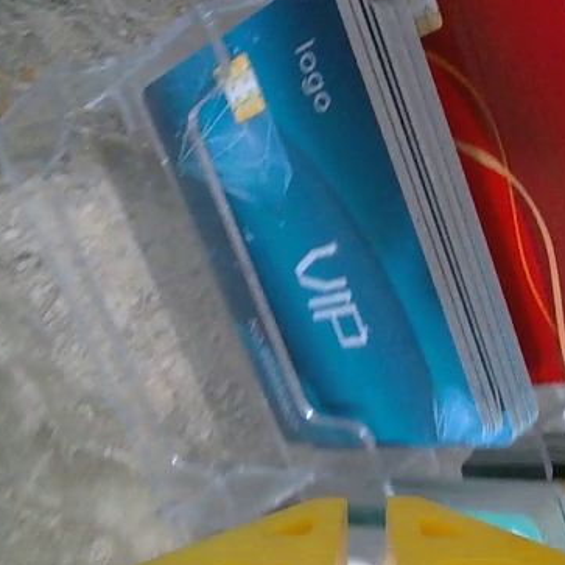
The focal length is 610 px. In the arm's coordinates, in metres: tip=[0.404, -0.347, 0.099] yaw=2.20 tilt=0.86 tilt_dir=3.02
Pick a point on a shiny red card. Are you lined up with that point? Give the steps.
Shiny red card: pixel (528, 69)
Going straight down, the gripper lands at: (174, 473)
Gap right in the picture: about 0.021 m
Gap up in the picture: about 0.075 m
Picture right, in the arm's axes = (cos(yaw), sin(yaw)) = (cos(2.20), sin(2.20)) = (-0.589, 0.808)
Picture up, in the arm's axes = (-sin(yaw), cos(yaw)) = (-0.808, -0.589)
Move = gap right * picture right + gap up * picture up = 0.021 * (-0.589, 0.808) + 0.075 * (-0.808, -0.589) = (-0.073, -0.027) m
Goal = tip + move = (0.404, -0.347) + (-0.073, -0.027) = (0.331, -0.374) m
Length of the move = sqrt((-0.073)^2 + (-0.027)^2) = 0.078 m
Lined up (within 0.02 m)? 0.078 >= 0.02, so no
